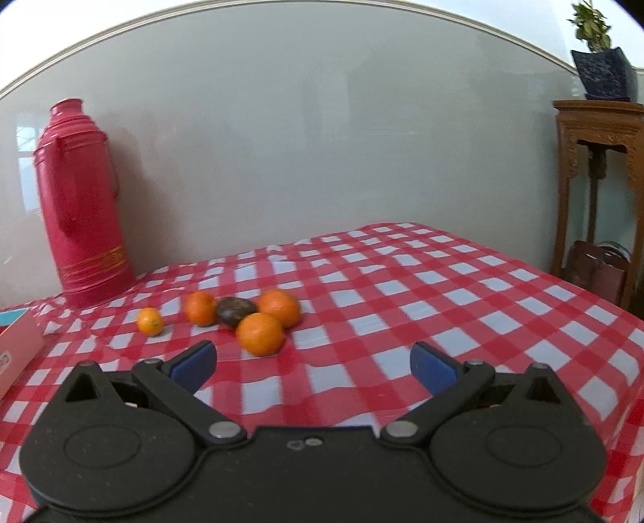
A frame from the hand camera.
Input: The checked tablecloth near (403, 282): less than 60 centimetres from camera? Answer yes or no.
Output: yes
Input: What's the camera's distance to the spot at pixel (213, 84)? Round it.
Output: 47 centimetres
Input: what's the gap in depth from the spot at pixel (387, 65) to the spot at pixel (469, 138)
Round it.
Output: 9 centimetres
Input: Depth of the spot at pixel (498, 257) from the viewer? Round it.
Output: 38 centimetres
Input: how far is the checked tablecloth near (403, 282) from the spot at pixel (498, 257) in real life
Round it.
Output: 17 centimetres
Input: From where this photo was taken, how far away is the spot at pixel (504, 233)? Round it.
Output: 73 centimetres
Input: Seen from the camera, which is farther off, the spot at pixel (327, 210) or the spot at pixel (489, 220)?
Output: the spot at pixel (489, 220)
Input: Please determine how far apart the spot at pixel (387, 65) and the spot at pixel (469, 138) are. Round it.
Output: 27 centimetres
